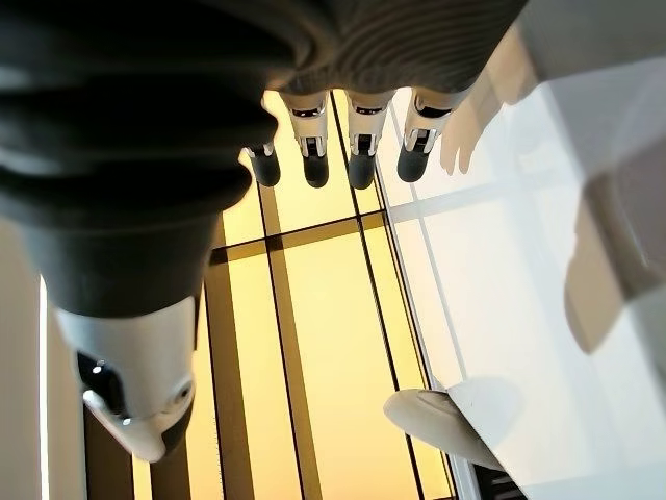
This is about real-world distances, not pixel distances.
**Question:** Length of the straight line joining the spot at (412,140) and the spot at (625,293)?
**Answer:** Somewhere around 9.0 centimeters.

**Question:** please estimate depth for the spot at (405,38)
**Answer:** That's 6.8 centimeters.

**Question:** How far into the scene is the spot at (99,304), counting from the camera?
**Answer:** The camera is 6.8 centimeters from the spot at (99,304).

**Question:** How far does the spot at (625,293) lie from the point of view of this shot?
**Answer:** Somewhere near 7.5 centimeters.

